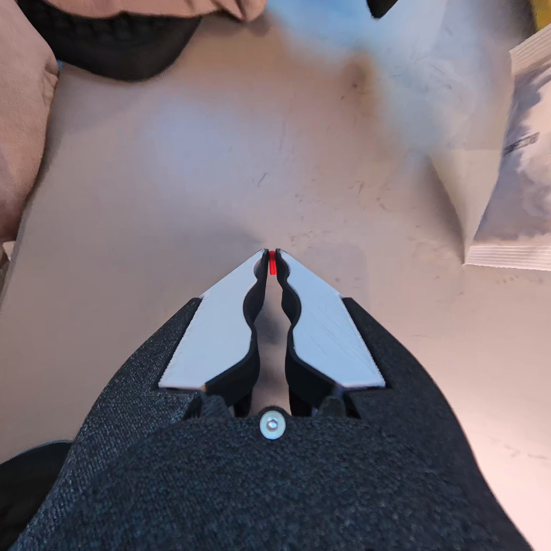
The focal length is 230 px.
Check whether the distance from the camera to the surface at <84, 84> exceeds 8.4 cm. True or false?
True.

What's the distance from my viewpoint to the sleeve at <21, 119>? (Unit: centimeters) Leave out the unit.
16.9

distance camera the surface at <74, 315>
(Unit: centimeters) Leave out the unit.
16.6

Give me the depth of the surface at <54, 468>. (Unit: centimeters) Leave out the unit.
13.4

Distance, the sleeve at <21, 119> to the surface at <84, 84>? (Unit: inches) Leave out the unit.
2.7

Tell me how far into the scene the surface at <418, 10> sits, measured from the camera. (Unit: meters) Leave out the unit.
0.210

